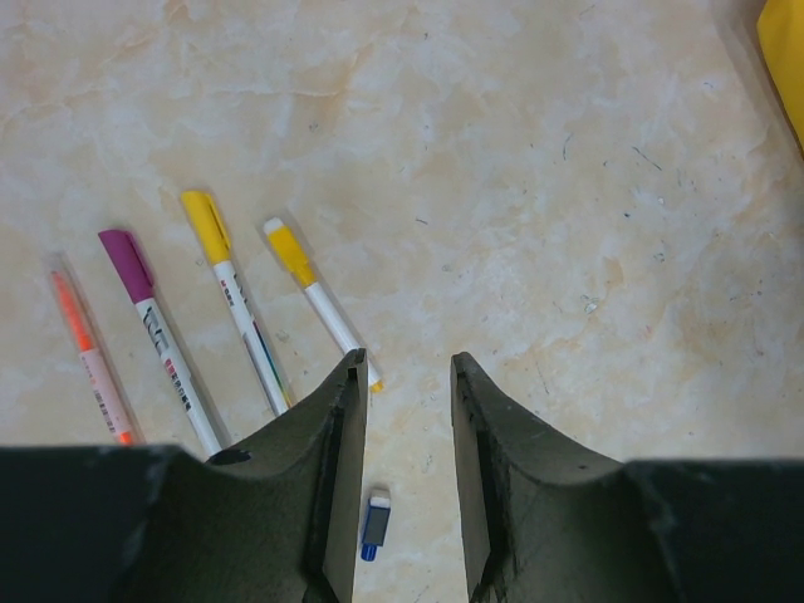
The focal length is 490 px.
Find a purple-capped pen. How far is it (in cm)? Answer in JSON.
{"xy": [123, 251], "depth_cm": 26.0}
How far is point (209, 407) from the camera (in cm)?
27.7
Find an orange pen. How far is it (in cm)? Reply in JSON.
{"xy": [104, 390], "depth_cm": 26.2}
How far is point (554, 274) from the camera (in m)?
0.304
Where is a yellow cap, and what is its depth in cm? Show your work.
Position in the image: (199, 204)
Edges: (193, 192), (223, 260)
Apparent size = sqrt((223 - 193)**2 + (260 - 192)**2) = 74 px
Physical size ~ 4.0 cm
Distance from the camera = focal length * physical size / apparent size = 490 * 4.0 / 74 = 26.5 cm
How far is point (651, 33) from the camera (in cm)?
31.0
